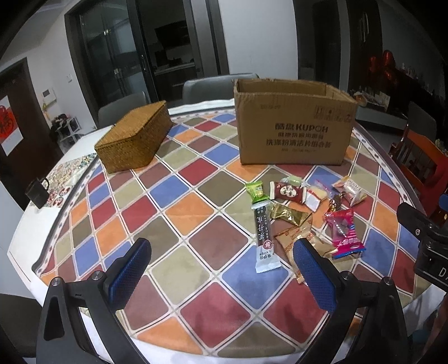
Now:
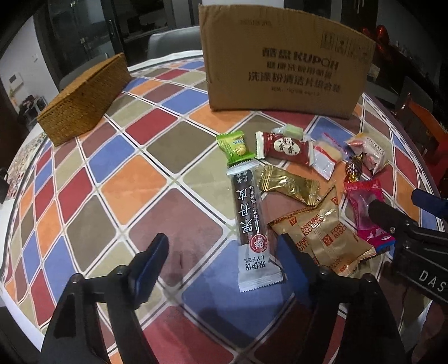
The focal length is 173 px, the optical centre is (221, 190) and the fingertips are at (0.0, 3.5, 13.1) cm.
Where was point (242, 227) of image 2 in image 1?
[259, 236]
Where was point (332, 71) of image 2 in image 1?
[323, 134]
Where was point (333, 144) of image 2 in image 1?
[321, 187]
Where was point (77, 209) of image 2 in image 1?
[143, 224]
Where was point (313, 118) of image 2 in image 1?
[311, 168]
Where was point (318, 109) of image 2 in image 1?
[315, 161]
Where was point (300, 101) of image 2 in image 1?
[301, 157]
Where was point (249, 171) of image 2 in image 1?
[264, 207]
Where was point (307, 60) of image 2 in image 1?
[305, 129]
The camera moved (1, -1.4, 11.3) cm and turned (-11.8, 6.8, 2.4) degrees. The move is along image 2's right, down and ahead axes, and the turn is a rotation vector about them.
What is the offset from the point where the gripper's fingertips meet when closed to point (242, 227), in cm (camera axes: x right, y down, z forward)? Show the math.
In image 1: (259, 236)
Lens distortion: too large to triangulate
Depth ≈ 12.8 cm
Right of the camera = (x - centre x) · depth / focal length = (242 - 221) · 12.8 / 173 = 1.6 cm
Down from the camera = (y - centre y) · depth / focal length = (227 - 190) · 12.8 / 173 = 2.7 cm
Offset = (right, down, depth) - fingertips = (1.6, 2.7, 12.8) - (0.0, 3.5, 13.1) = (1.6, -0.8, -0.3) cm
Would closing now pinch that exact spot? yes
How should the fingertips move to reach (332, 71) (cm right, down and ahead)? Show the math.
In image 1: (323, 134)
Lens distortion: too large to triangulate
Depth ≈ 14.8 cm
Right of the camera ≈ 14.3 cm
Down from the camera ≈ -15.4 cm
Offset = (right, down, depth) - fingertips = (14.3, -15.4, 14.8) - (0.0, 3.5, 13.1) = (14.3, -18.9, 1.7) cm
Would closing now pinch that exact spot? no
